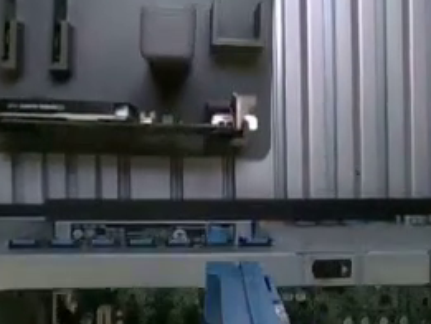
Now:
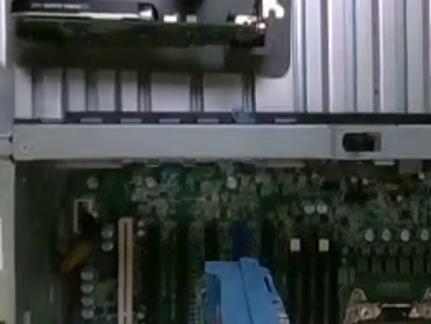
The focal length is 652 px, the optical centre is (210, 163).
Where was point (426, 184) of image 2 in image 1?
hidden
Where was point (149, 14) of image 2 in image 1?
[125, 112]
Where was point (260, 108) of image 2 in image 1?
[239, 192]
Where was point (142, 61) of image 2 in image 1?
[122, 148]
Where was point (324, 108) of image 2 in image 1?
[304, 189]
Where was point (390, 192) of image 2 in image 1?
hidden
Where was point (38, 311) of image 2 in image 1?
out of view
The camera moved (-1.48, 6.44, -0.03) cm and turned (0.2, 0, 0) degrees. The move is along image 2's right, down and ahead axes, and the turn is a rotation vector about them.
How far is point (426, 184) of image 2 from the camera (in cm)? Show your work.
In image 1: hidden, so can't triangulate
Estimated depth ≈ 48.2 cm
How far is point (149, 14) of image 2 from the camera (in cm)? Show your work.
In image 1: (125, 112)
Lens distortion: small
Without the rotation = (125, 112) rotated by (-0.2, 0, 0) degrees = (125, 114)
Parallax in y = 114 - 14 = 100 px
Pixels from centre = 114 - 163 = -49 px
Depth = (focal length * move down - pixels from centre * move ahead) / parallax = (652 * 6.44 - (-49) * (-0.03)) / 100 = (4198.88 - 1.47) / 100 = 4197.41 / 100 = 42.0 cm
